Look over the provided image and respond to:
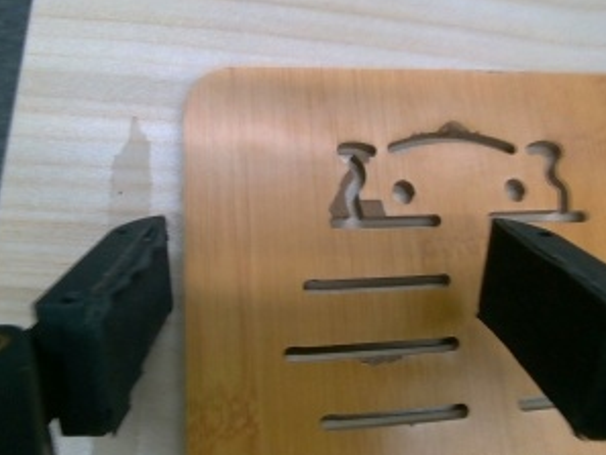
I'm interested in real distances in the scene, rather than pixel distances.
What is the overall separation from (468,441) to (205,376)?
6.4cm

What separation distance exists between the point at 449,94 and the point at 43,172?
4.34 inches

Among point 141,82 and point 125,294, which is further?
point 141,82

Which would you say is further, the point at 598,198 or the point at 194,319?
the point at 598,198

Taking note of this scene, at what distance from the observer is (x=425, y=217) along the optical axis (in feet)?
0.385

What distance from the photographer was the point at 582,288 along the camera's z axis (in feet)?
0.223

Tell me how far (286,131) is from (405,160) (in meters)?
0.033

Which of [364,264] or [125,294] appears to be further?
[364,264]

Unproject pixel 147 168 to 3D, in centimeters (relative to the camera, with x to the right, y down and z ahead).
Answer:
(-3.9, -1.5, 11.0)

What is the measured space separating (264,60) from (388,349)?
0.083 m

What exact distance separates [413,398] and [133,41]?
4.58 inches

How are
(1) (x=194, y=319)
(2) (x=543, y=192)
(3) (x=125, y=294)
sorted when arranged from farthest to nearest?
(2) (x=543, y=192), (1) (x=194, y=319), (3) (x=125, y=294)

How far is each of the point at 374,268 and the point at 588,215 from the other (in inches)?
2.50

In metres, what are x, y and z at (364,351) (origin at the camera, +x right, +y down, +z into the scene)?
(0.014, 0.030, 0.106)

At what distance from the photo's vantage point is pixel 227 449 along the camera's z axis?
9.7 cm

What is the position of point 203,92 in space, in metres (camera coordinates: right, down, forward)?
(-0.027, -0.036, 0.116)

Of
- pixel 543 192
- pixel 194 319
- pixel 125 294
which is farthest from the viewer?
pixel 543 192

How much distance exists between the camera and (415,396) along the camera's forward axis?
106mm

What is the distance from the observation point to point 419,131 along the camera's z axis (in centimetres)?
12.3

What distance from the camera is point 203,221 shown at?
0.108m

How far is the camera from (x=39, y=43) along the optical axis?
4.46 inches

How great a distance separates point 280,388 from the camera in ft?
0.333

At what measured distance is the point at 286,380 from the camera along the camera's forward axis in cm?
10.2
